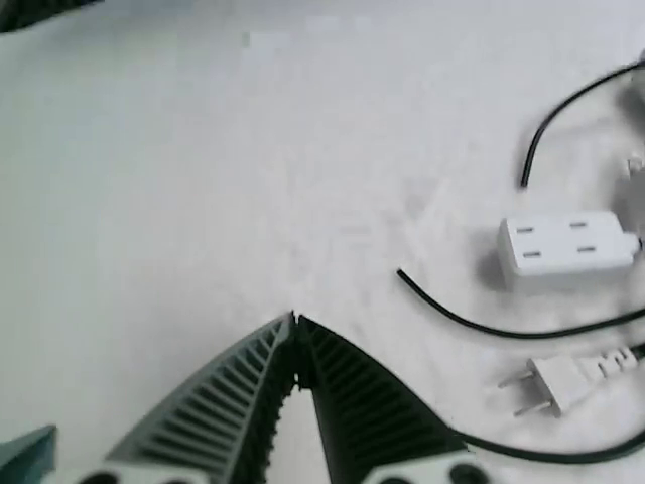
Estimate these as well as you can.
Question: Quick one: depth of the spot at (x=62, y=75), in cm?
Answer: 32.6 cm

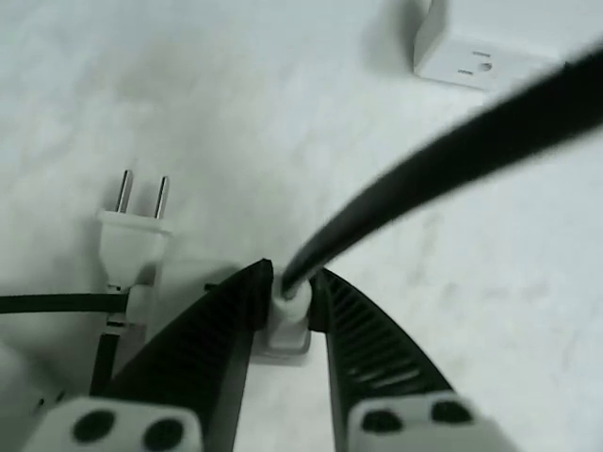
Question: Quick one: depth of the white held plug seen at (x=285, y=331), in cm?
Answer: 12.9 cm

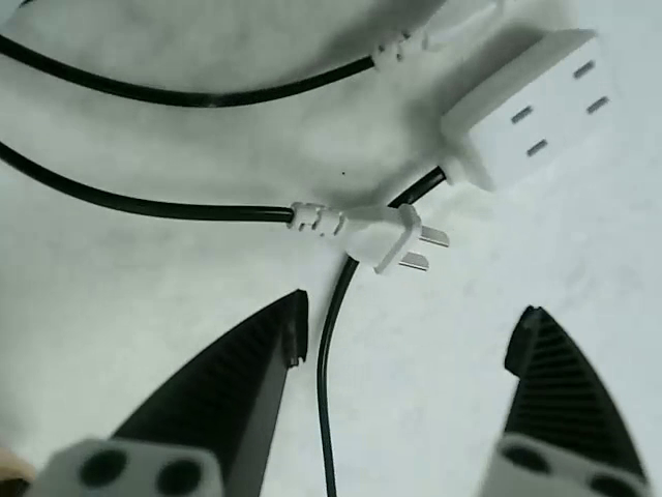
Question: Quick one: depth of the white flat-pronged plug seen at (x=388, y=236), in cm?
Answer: 14.4 cm

